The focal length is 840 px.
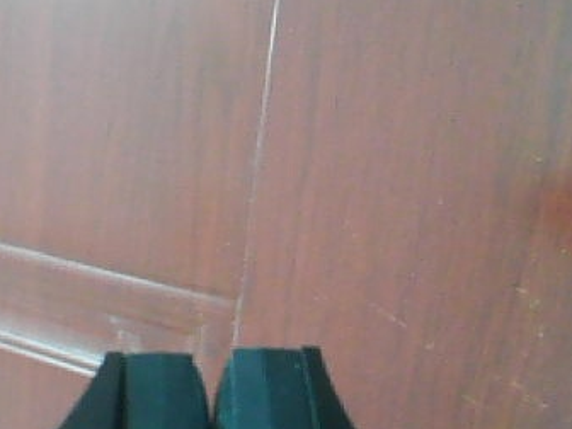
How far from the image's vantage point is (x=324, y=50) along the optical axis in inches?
10.28

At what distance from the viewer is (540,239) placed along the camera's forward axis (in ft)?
0.816

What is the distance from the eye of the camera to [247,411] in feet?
0.307

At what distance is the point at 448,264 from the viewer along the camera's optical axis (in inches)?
10.02

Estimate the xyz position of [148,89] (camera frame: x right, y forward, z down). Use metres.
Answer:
(-0.046, 0.278, -0.042)

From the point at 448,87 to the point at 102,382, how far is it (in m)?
0.172

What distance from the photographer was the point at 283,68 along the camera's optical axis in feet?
0.865

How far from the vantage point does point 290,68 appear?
263mm

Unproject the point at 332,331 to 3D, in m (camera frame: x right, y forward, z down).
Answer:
(0.014, 0.264, 0.036)

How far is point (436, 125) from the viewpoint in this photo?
0.249 m

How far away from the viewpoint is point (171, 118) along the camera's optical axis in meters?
0.276

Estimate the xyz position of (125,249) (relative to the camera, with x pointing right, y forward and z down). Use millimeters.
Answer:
(-54, 282, 12)

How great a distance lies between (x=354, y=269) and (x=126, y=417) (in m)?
0.167

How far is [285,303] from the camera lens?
0.269 m

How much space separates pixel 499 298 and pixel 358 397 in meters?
0.052
